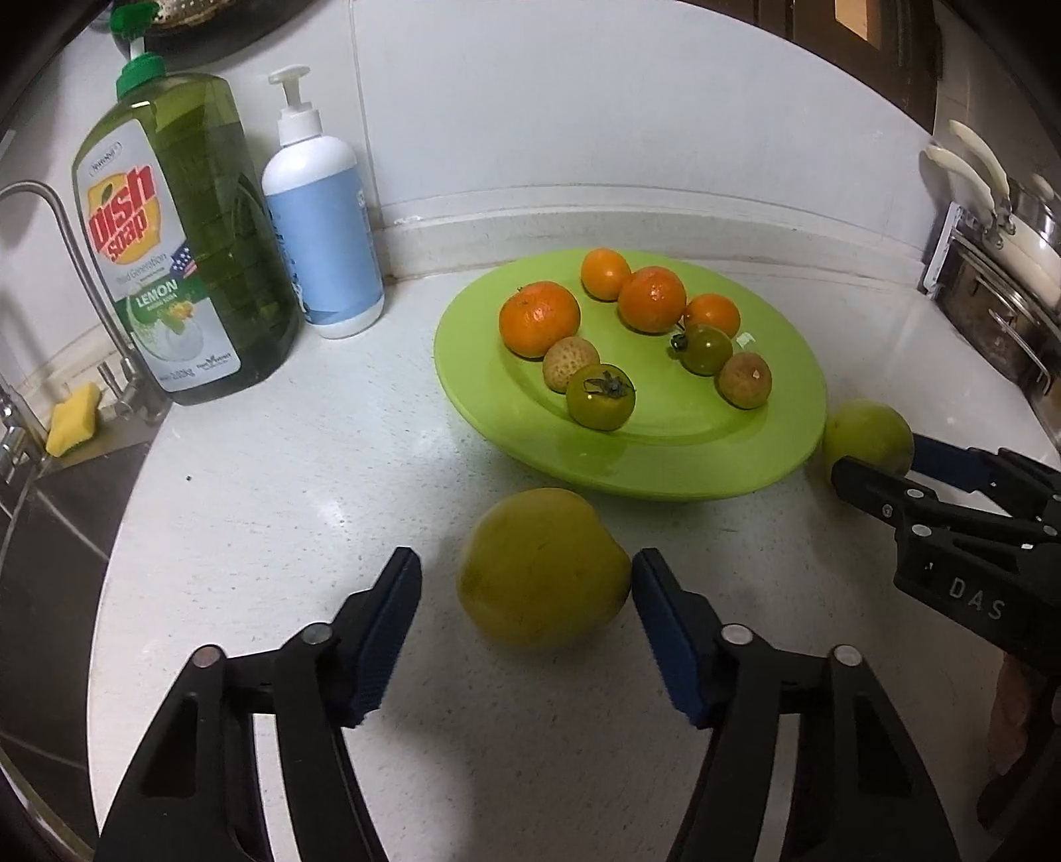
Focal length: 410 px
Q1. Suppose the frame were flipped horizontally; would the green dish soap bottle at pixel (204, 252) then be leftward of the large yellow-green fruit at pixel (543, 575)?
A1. no

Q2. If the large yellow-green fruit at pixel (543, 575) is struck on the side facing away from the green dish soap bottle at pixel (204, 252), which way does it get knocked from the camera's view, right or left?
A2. left

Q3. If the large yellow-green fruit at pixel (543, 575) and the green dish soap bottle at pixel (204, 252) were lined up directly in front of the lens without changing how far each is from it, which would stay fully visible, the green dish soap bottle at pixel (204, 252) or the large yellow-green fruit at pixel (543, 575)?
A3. the large yellow-green fruit

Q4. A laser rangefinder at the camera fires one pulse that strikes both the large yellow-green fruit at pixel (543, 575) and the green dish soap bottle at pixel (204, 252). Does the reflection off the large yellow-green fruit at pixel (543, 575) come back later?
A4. no

